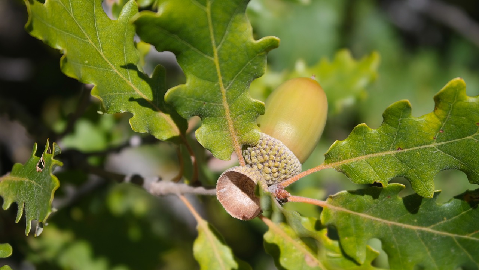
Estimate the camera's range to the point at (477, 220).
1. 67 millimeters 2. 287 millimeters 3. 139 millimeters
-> 3
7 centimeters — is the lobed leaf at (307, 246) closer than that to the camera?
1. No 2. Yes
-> 1
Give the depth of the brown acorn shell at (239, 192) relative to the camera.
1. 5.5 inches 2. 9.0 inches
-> 1
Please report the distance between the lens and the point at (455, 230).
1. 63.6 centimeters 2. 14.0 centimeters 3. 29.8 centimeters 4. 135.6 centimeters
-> 2
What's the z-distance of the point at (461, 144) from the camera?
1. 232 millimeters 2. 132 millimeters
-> 2
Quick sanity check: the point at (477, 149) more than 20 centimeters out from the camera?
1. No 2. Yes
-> 1
